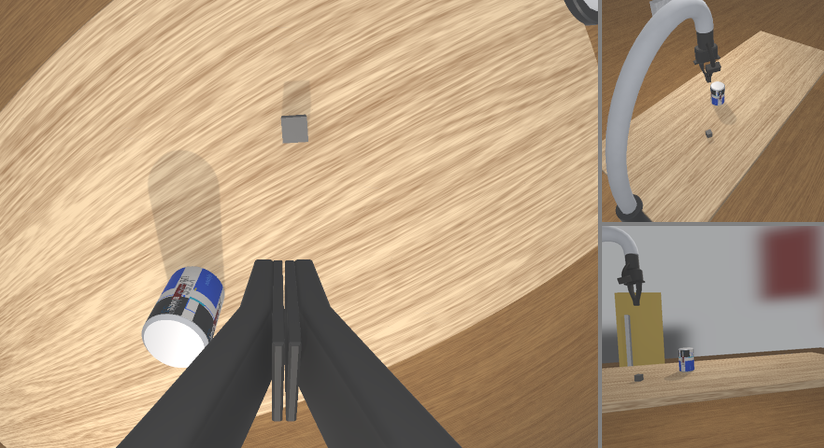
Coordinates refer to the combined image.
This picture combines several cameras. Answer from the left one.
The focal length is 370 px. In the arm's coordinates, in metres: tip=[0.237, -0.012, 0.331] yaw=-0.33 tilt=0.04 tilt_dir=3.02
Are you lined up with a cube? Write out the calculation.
Cube: at (294, 129)
Going straight down, the gripper lands at: (288, 136)
Offset right in the image ≈ 0.006 m
Offset up in the image ≈ 0.007 m
Image right, in the arm's axes = (cos(yaw), sin(yaw)) = (cos(-0.33), sin(-0.33)) = (0.946, -0.324)
Image up, in the arm's axes = (-sin(yaw), cos(yaw)) = (0.324, 0.946)
Move = offset right · image right + offset up · image up = 0.006 · (0.946, -0.324) + 0.007 · (0.324, 0.946) = (0.008, 0.005) m
Target = tip + move = (0.237, -0.012) + (0.008, 0.005) = (0.245, -0.007) m
Length of the move = √(0.008² + 0.005²) = 0.009 m
Lined up (within 0.02 m)? 0.009 < 0.02, so yes
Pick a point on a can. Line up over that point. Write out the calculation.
Can: at (184, 316)
Going straight down, the gripper lands at: (288, 136)
Offset right in the image ≈ -0.101 m
Offset up in the image ≈ -0.162 m
Image right, in the arm's axes = (cos(yaw), sin(yaw)) = (cos(-0.33), sin(-0.33)) = (0.946, -0.324)
Image up, in the arm's axes = (-sin(yaw), cos(yaw)) = (0.324, 0.946)
Move = offset right · image right + offset up · image up = -0.101 · (0.946, -0.324) + (-0.162) · (0.324, 0.946) = (-0.148, -0.121) m
Target = tip + move = (0.237, -0.012) + (-0.148, -0.121) = (0.089, -0.133) m
Length of the move = √((-0.148)² + (-0.121)²) = 0.191 m
Lined up to begin with (within 0.02 m)? 0.191 ≥ 0.02, so no
